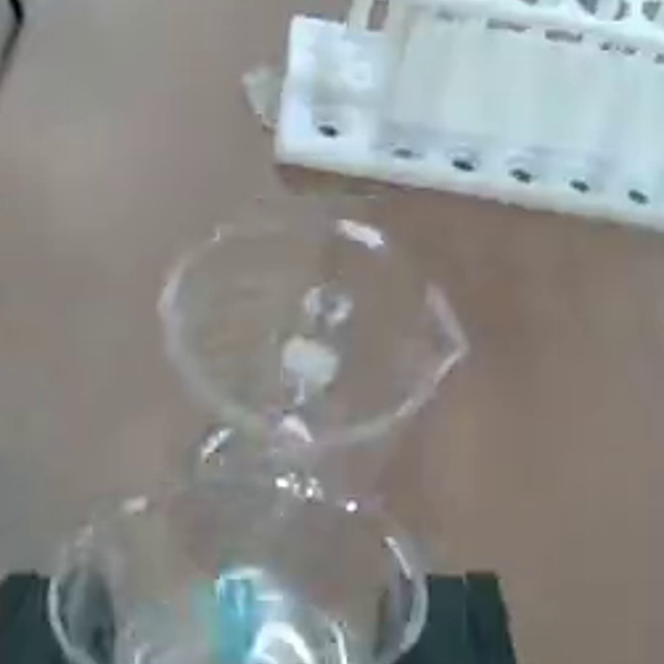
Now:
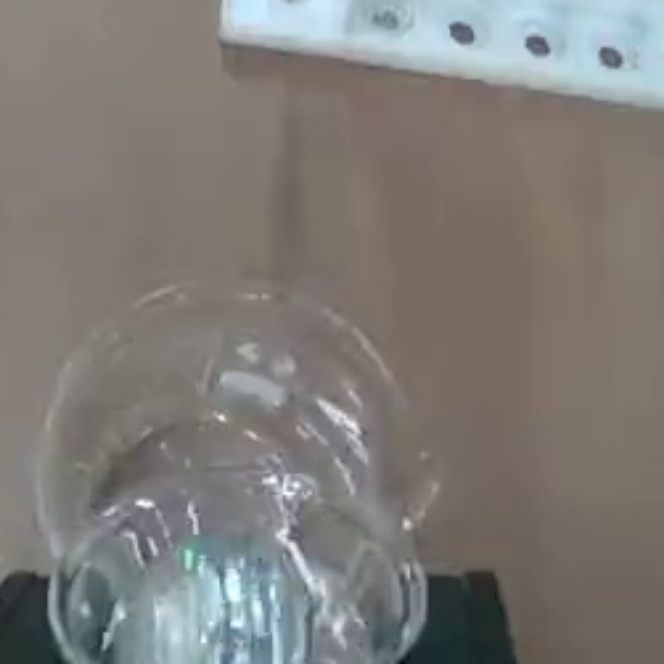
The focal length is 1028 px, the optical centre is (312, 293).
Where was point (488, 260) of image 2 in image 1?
[492, 320]
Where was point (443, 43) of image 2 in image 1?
[448, 169]
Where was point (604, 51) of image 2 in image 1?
[574, 183]
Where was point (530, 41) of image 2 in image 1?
[516, 172]
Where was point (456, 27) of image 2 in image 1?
[458, 162]
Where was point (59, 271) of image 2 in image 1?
[147, 308]
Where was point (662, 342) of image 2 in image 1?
[642, 386]
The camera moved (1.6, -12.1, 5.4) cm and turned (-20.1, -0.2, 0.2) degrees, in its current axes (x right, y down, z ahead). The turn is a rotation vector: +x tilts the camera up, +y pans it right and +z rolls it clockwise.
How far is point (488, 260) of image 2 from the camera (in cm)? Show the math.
Same point in image 1: (492, 320)
Lens distortion: small
Without the rotation = (492, 320) rotated by (20.1, 0.2, -0.2) degrees = (505, -54)
Shift in y = -54 - 260 = -314 px
Pixels from centre = -54 - 293 = -347 px
Depth = (focal length * move down - pixels from centre * move ahead) / shift = (1028 * (-12.1) - (-347) * 5.4) / (-314) = (-12438.8 - (-1873.8)) / (-314) = -10565 / (-314) = 33.6 cm
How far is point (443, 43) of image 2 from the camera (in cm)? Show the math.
Same point in image 1: (448, 169)
Lens distortion: small
Without the rotation = (448, 169) rotated by (20.1, 0.2, -0.2) degrees = (466, -231)
Shift in y = -231 - 43 = -274 px
Pixels from centre = -231 - 293 = -524 px
Depth = (focal length * move down - pixels from centre * move ahead) / shift = (1028 * (-12.1) - (-524) * 5.4) / (-274) = (-12438.8 - (-2829.6)) / (-274) = -9609.2 / (-274) = 35.1 cm
